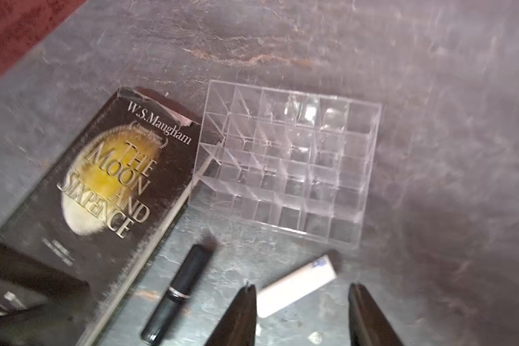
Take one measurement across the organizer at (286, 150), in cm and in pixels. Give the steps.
Physical span ≈ 17.1 cm
Edges: (198, 148), (369, 176)
Span in pixels = √((369 − 198)² + (176 − 148)²) = 173 px
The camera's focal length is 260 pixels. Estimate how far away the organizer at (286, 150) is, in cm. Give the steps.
Depth = focal length × physical span ÷ span in pixels = 260 × 17.1 ÷ 173 = 25.7 cm
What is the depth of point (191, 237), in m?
0.249
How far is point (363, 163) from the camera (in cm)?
25.9
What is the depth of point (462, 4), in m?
0.325
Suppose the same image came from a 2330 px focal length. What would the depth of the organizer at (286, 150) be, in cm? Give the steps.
Depth = focal length × physical span ÷ span in pixels = 2330 × 17.1 ÷ 173 = 230.3 cm
